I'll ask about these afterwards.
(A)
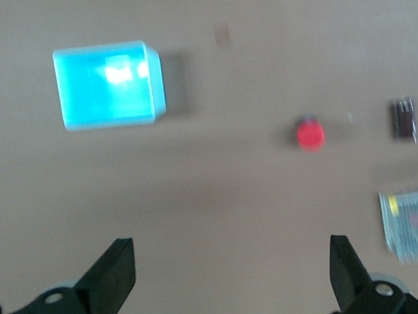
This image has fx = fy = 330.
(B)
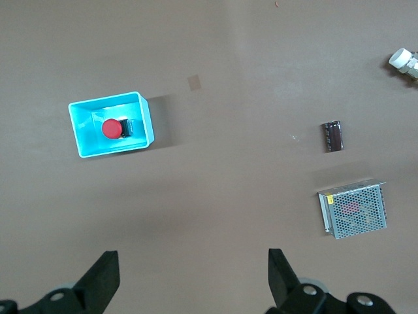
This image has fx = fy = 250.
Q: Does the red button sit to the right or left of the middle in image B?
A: left
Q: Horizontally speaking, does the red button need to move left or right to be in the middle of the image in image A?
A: left
